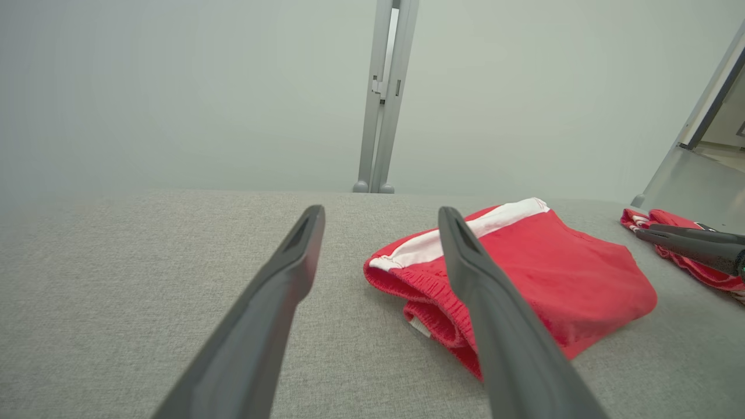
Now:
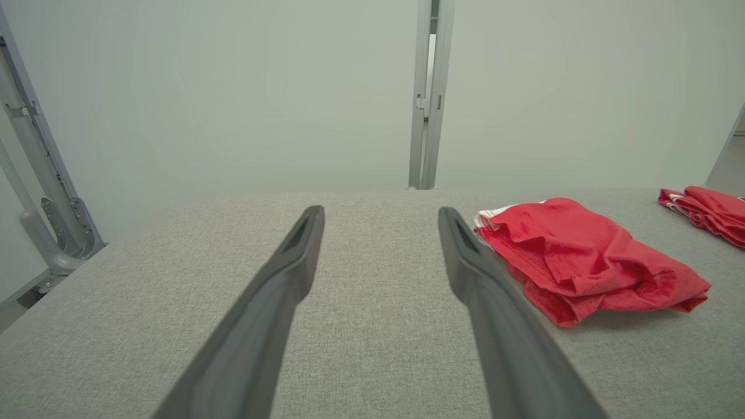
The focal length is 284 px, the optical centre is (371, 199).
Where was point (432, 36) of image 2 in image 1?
[394, 10]
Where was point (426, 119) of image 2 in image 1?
[382, 102]
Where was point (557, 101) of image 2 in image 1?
[521, 100]
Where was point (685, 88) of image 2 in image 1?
[641, 99]
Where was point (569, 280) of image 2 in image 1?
hidden
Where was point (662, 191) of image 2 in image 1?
[625, 211]
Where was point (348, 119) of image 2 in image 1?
[289, 97]
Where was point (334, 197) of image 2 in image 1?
[258, 203]
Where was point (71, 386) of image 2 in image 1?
out of view
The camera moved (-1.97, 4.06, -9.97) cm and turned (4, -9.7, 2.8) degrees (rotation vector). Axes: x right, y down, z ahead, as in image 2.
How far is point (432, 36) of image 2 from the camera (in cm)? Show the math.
Match in image 1: (394, 10)
Lens distortion: small
Corrected for the turn = (394, 10) rotated by (-4, 9.7, -2.8) degrees = (433, 31)
Parallax in y = 31 − 36 = -5 px, too small to triangulate
Depth ≈ 68.2 cm
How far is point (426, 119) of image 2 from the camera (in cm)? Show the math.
Match in image 1: (382, 102)
Lens distortion: small
Corrected for the turn = (382, 102) rotated by (-4, 9.7, -2.8) degrees = (426, 120)
Parallax in y = 120 − 119 = 1 px, too small to triangulate
Depth ≈ 76.5 cm
